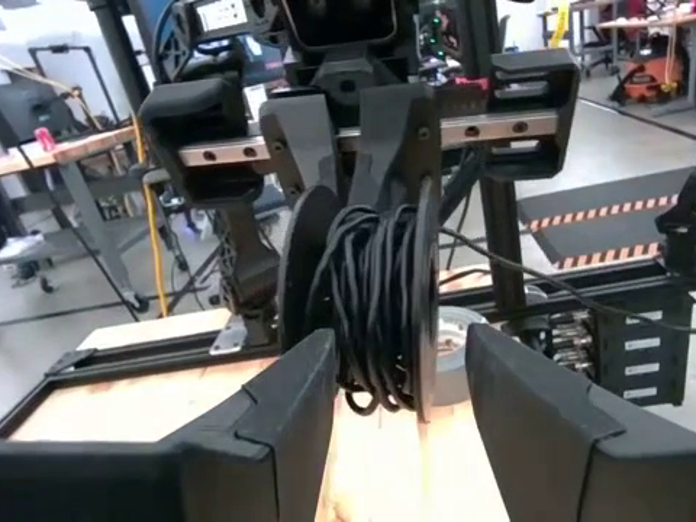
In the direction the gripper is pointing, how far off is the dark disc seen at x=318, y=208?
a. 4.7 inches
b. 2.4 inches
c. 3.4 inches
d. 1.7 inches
d
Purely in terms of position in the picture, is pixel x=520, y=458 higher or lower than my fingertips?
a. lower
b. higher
a
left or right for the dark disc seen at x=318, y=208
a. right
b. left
b
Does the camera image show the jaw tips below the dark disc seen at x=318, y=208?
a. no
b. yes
b
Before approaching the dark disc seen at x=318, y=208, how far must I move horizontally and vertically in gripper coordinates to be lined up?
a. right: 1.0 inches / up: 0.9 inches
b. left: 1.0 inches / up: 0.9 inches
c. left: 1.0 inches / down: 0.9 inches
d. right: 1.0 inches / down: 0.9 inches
b
